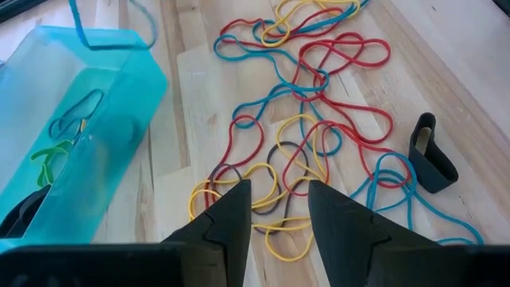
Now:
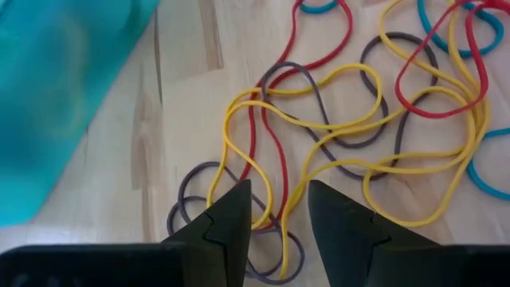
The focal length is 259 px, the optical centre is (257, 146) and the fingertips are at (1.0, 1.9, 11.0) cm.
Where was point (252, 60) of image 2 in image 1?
[206, 161]
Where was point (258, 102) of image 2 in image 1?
[209, 190]
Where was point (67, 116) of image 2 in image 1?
[95, 203]
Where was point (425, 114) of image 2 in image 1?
[299, 194]
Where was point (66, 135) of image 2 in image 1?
[94, 214]
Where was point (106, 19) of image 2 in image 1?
[119, 137]
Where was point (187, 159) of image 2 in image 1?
[169, 227]
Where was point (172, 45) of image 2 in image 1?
[160, 150]
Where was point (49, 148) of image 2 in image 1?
[83, 225]
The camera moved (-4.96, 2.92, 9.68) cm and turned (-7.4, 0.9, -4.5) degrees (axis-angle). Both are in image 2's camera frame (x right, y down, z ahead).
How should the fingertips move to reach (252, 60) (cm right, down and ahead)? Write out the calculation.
Match in image 1: (206, 161)
Lens distortion: small
Corrected for the turn = (206, 161) rotated by (7.4, -0.9, 4.5) degrees = (202, 123)
Parallax in y = 123 − 60 = 63 px
Pixels from centre = 123 − 146 = -23 px
Depth = (focal length × move down − pixels from centre × move ahead) ÷ parallax = (259 × 2.92 − (-23) × 9.68) ÷ 63 = (756.28 − (-222.64)) ÷ 63 = 978.92 ÷ 63 = 15.5 cm
Right of the camera = (x − centre x) × depth ÷ focal length = (252 − 257) × 15.5 ÷ 259 = -0.3 cm
Down from the camera = (y − centre y) × depth ÷ focal length = (60 − 146) × 15.5 ÷ 259 = -5.1 cm
From the fingertips = (right, down, depth) − fingertips = (-0.3, -5.1, 15.5) − (1.0, 1.9, 11.0) = (-1.3, -7.0, 4.5) cm
Between the fingers? no
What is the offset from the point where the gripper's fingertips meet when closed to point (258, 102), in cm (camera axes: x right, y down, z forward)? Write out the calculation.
Match in image 1: (209, 190)
Lens distortion: small
Corrected for the turn = (209, 190) rotated by (7.4, -0.9, 4.5) degrees = (203, 152)
Parallax in x = 203 − 258 = -55 px
Pixels from centre = 203 − 257 = -54 px
Depth = (focal length × move right − pixels from centre × move ahead) ÷ parallax = (259 × (-4.96) − (-54) × 9.68) ÷ (-55) = (-1284.64 − (-522.72)) ÷ (-55) = -761.92 ÷ (-55) = 13.9 cm
Right of the camera = (x − centre x) × depth ÷ focal length = (258 − 257) × 13.9 ÷ 259 = 0.1 cm
Down from the camera = (y − centre y) × depth ÷ focal length = (102 − 146) × 13.9 ÷ 259 = -2.4 cm
From the fingertips = (right, down, depth) − fingertips = (0.1, -2.4, 13.9) − (1.0, 1.9, 11.0) = (-0.9, -4.3, 2.9) cm
Between the fingers? no
